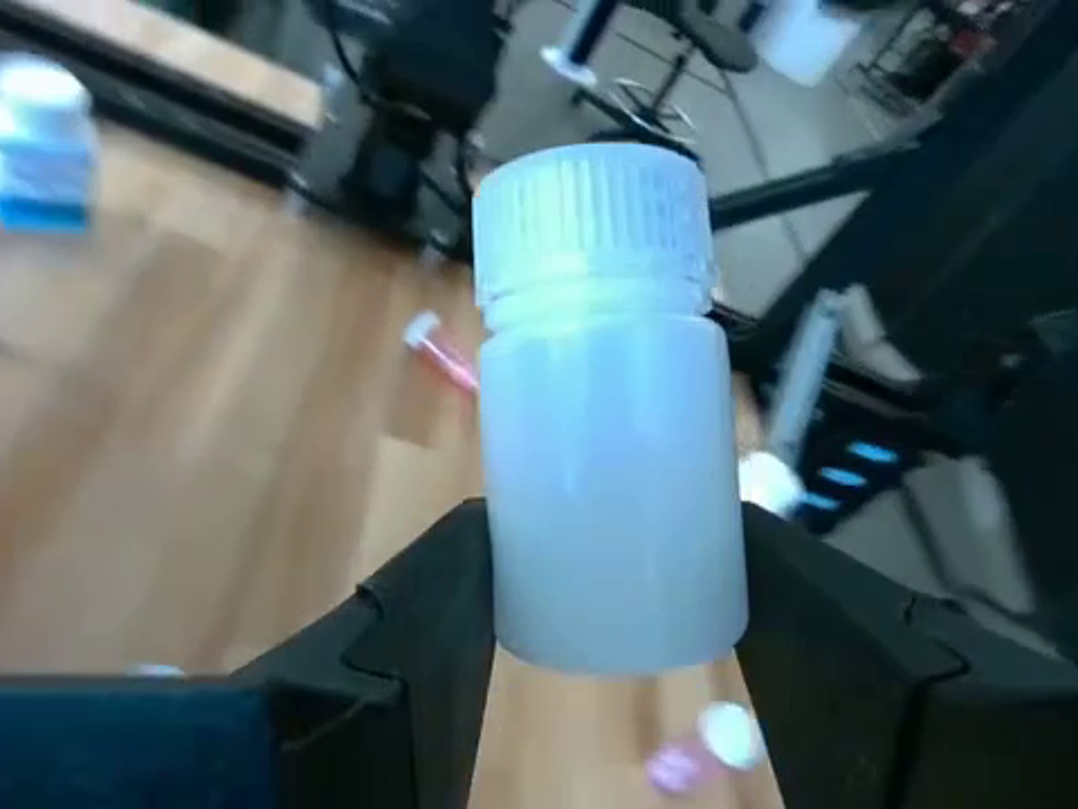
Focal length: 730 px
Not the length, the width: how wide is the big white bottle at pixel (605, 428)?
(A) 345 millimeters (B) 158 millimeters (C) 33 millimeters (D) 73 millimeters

(C) 33 millimeters

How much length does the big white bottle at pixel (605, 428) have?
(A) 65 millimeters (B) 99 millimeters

(A) 65 millimeters

